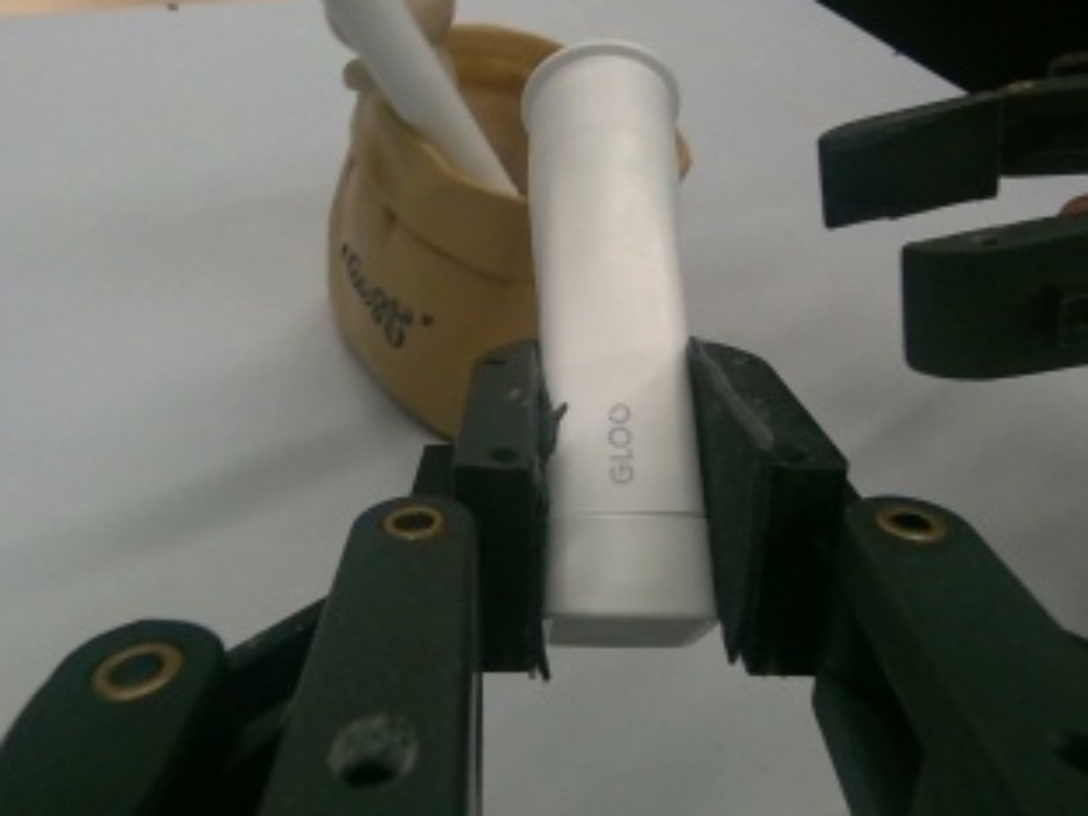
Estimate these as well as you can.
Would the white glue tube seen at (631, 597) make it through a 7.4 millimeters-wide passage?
no
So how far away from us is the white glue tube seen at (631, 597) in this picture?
80 millimeters
